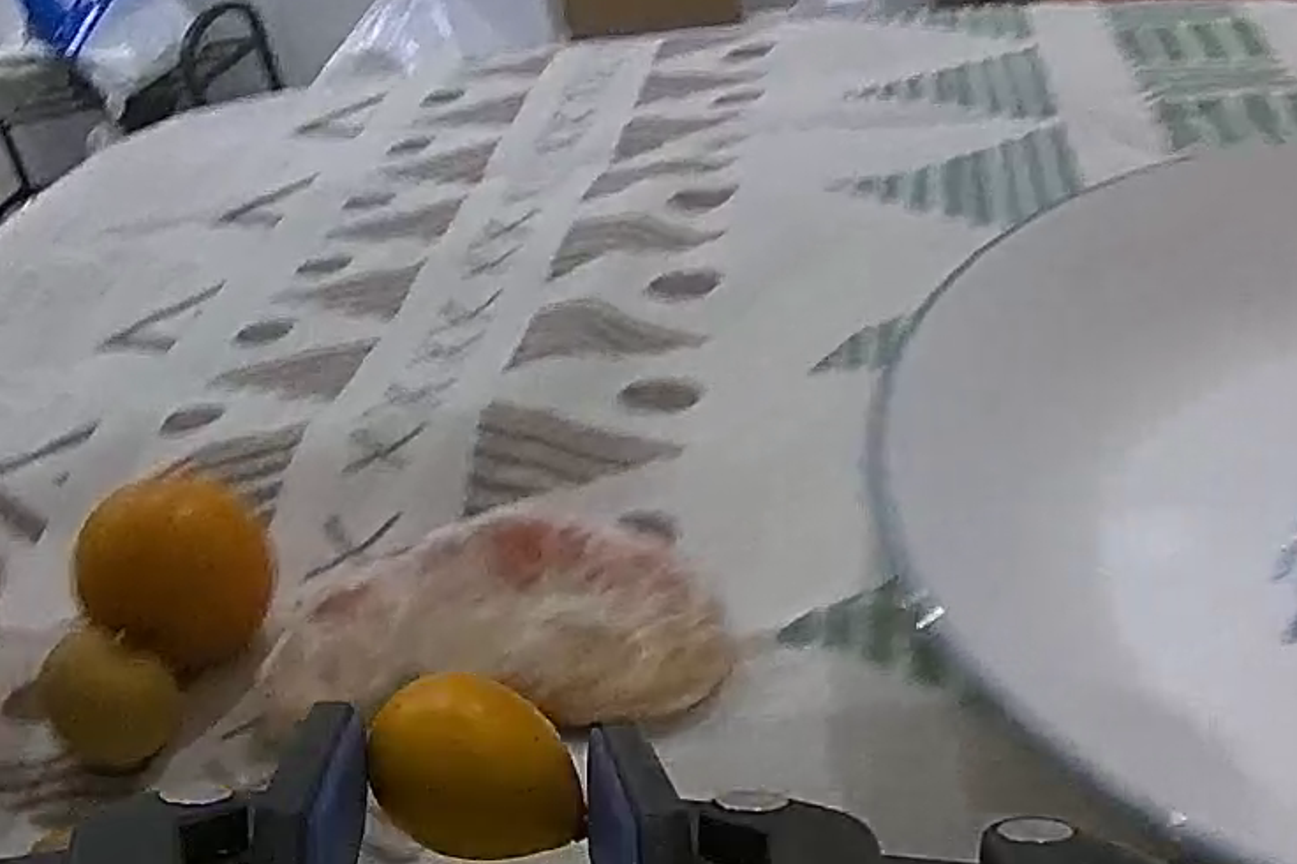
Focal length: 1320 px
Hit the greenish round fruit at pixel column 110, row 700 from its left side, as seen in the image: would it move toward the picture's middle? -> yes
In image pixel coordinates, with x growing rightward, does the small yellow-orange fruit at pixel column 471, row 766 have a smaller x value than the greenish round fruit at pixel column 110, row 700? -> no
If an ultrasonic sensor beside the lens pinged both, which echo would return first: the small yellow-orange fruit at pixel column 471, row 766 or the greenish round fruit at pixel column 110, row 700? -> the small yellow-orange fruit
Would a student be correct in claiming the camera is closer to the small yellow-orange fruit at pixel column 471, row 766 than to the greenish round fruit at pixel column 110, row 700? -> yes
